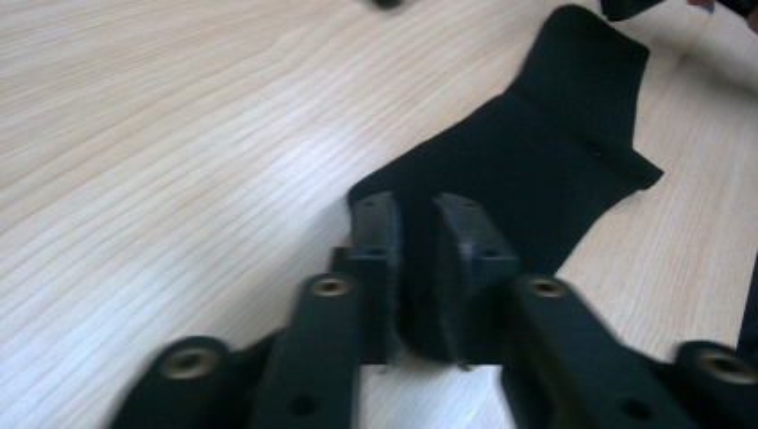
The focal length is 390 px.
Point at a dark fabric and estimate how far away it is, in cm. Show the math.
Position in the image: (539, 156)
Opposite edges: (463, 122), (572, 247)
Size in the image = sqrt((572 - 463)^2 + (247 - 122)^2) = 166 px
Actual size ≈ 8.0 cm
Distance from the camera = focal length * actual size / size in the image = 390 * 8.0 / 166 = 18.8 cm
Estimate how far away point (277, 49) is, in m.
0.196
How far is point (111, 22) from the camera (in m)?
0.180
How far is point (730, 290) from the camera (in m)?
0.184
